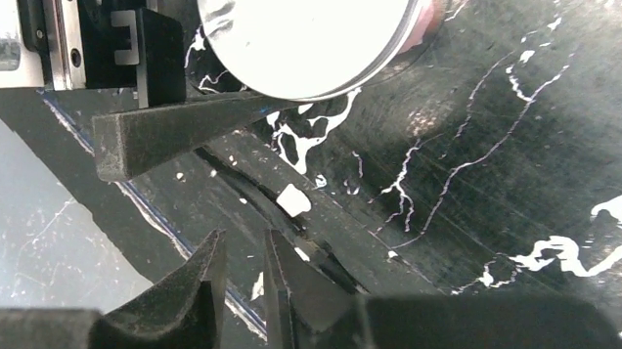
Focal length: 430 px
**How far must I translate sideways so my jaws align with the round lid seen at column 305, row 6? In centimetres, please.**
2.1 centimetres right.

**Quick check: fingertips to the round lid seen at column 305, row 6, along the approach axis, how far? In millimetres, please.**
Estimated 54 millimetres.

